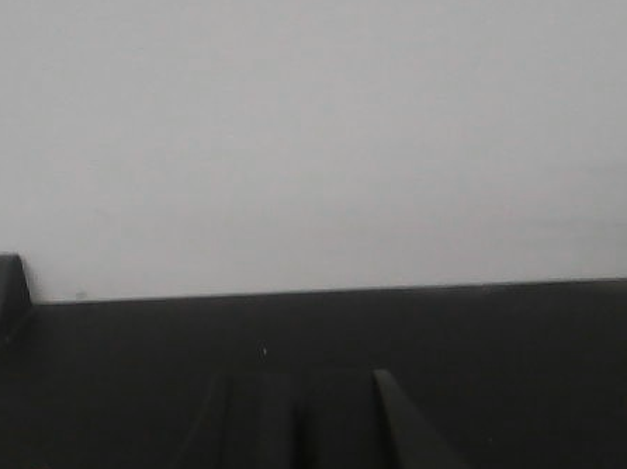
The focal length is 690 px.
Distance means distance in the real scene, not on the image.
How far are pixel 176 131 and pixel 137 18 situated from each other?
119mm

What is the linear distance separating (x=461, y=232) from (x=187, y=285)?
0.326 meters

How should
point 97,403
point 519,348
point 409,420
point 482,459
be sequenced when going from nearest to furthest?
point 409,420 → point 482,459 → point 97,403 → point 519,348

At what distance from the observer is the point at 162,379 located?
2.201ft

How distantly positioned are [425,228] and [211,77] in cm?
29.1

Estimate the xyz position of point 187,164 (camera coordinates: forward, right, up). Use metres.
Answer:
(0.757, -0.138, 0.076)

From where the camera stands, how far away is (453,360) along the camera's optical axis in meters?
0.682

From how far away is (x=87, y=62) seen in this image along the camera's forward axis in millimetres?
710

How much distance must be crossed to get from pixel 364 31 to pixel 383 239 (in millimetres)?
234

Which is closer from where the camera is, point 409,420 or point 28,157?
point 409,420

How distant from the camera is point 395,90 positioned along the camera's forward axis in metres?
0.729

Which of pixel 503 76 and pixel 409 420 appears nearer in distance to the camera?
pixel 409 420

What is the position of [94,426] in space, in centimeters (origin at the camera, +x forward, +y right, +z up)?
(61.2, -19.4, -17.1)

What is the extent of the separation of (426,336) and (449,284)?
0.397 feet

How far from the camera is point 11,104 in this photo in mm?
725

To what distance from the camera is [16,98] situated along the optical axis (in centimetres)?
72.3

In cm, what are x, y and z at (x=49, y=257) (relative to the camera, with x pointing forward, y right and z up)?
(80.1, -30.6, -2.7)

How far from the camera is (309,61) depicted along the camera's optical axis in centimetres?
71.4

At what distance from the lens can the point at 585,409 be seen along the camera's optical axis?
60.9 centimetres

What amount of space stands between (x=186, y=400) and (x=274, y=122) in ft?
0.989

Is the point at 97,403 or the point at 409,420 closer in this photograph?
the point at 409,420

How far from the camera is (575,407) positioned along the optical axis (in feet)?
2.004

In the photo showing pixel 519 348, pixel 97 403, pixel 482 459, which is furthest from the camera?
pixel 519 348
